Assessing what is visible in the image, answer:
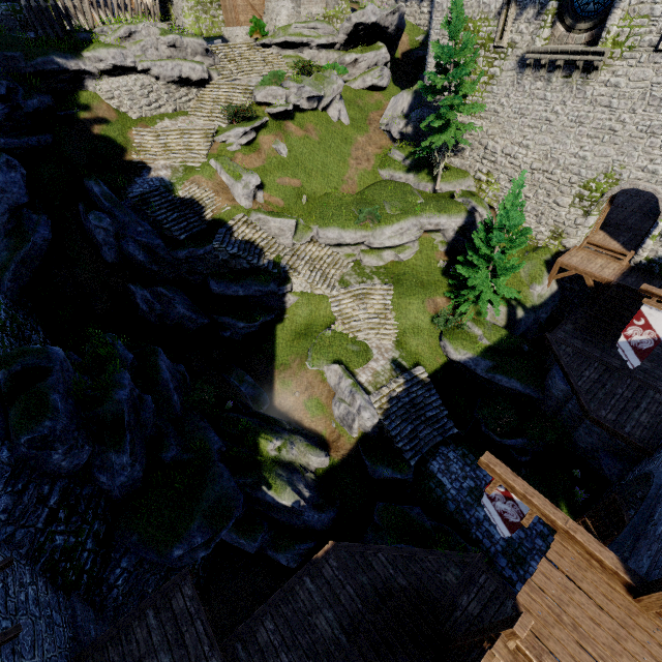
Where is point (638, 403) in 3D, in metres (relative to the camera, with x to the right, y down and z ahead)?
(14.54, 3.45, 15.64)

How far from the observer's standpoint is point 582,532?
6527 mm

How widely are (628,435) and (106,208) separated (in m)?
28.2

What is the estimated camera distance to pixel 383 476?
16.8 metres

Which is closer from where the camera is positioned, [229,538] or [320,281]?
[229,538]

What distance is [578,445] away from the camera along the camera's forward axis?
17.1 metres

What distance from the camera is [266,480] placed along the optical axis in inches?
573

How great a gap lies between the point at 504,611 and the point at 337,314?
15.6m

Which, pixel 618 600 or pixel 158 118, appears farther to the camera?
pixel 158 118

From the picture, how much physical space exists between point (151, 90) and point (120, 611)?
97.9 ft

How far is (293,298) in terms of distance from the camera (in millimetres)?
21688

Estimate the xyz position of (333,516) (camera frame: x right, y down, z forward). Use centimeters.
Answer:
(12, 894, 1595)

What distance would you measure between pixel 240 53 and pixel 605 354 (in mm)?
35222

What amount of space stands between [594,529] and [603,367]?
7768mm

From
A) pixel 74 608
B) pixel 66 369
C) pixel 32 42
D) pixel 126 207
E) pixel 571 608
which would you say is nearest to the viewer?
pixel 571 608

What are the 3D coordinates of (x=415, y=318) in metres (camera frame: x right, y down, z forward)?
(5.34, -0.82, 20.95)

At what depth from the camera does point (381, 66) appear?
29891mm

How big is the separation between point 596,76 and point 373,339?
18.5 metres

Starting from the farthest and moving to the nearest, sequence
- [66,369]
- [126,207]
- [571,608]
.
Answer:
[126,207] → [66,369] → [571,608]

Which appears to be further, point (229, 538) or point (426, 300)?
point (426, 300)

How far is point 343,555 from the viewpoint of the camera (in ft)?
38.9

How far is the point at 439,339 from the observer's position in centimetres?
2091

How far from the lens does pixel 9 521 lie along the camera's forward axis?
879 cm
